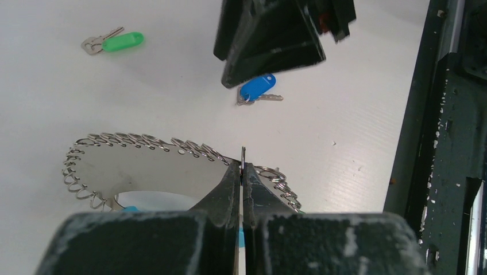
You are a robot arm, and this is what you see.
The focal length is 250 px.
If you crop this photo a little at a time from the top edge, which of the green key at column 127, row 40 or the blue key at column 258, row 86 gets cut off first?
The green key
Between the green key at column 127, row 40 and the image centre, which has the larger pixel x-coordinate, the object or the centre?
The centre
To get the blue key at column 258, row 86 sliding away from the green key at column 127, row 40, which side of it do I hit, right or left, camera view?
Left
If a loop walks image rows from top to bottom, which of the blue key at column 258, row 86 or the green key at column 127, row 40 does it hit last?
The blue key
